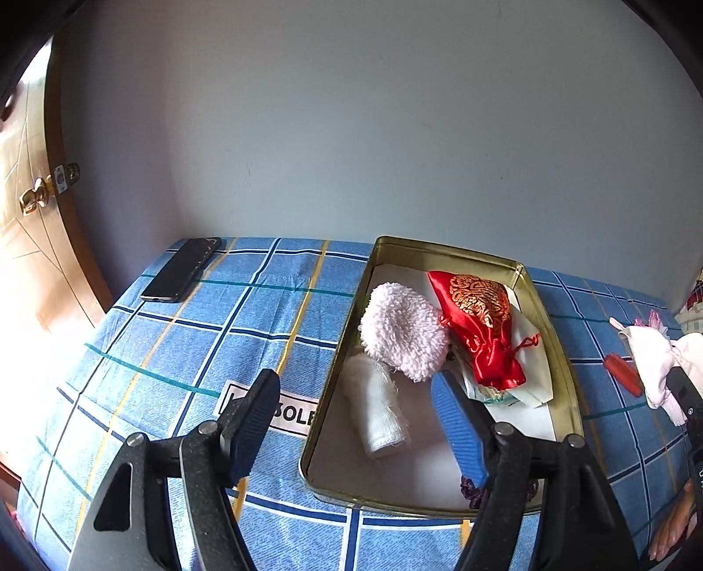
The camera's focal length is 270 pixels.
Which object has the greater depth, the spot at pixel column 126, row 264 or the spot at pixel column 349, row 441?
Answer:
the spot at pixel column 126, row 264
In this photo, does the spot at pixel column 333, row 432 lie less than 8 cm from the point the shot was taken from? Answer yes or no.
Answer:
no
i need the depth for the spot at pixel column 284, row 175
Answer:
35.0 cm
Report the depth value at the spot at pixel column 550, row 268.
Answer:
38.3 cm
distance the spot at pixel column 309, row 397 and the spot at pixel column 349, row 441
Answer:
5.4 cm
Depth of the spot at pixel column 309, row 397 from the viewer?
Answer:
21.2 cm
